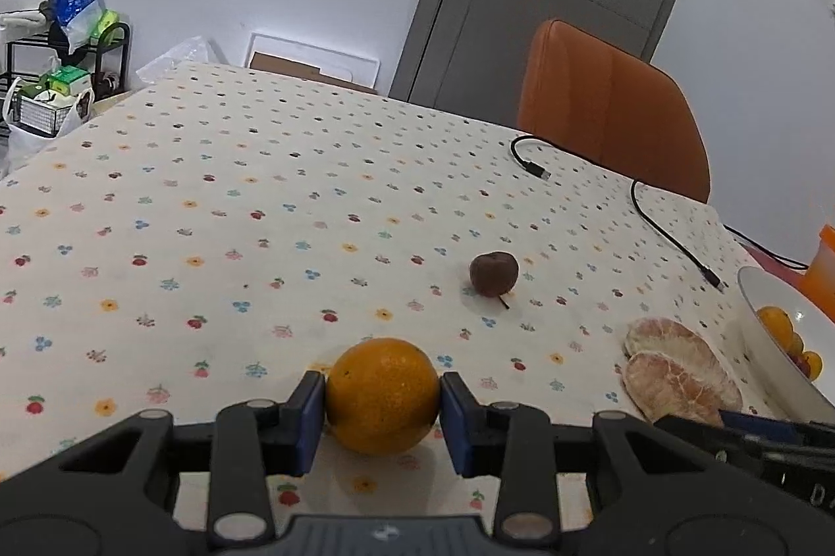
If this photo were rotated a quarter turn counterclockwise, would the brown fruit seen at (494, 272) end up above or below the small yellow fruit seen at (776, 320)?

below

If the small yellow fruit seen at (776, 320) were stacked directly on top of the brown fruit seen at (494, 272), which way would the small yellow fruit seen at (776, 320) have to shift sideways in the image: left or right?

left

